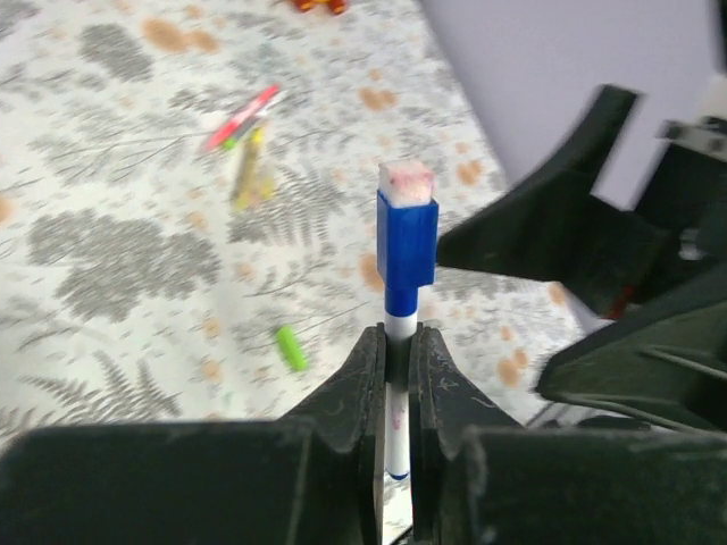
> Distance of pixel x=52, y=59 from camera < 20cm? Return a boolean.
False
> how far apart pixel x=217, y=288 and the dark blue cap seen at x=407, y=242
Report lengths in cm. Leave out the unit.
33.7
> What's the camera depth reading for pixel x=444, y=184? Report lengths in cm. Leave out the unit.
69.0
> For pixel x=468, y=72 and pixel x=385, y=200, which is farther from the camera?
pixel x=468, y=72
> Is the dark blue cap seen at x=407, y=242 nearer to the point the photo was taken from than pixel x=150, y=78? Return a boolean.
True
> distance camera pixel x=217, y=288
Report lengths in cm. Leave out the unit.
42.3
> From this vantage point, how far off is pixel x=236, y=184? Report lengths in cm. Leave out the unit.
47.7
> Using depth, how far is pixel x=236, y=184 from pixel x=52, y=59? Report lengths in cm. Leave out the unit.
16.9
